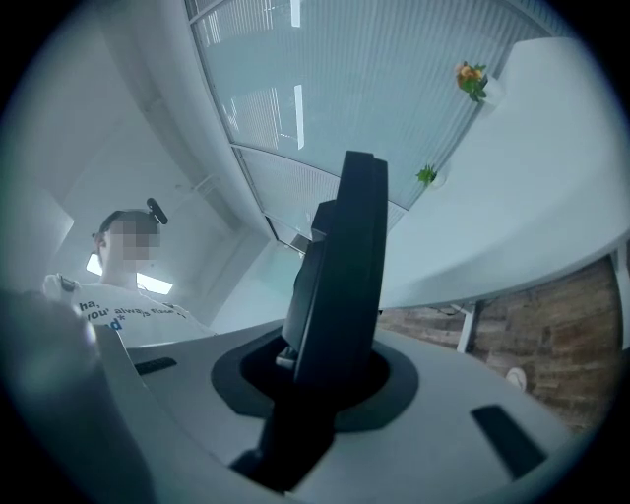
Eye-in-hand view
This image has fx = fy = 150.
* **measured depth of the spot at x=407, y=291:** 422 mm
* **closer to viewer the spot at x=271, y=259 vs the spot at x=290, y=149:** The spot at x=290, y=149
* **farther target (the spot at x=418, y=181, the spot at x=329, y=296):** The spot at x=418, y=181
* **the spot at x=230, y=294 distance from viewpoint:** 2557 mm
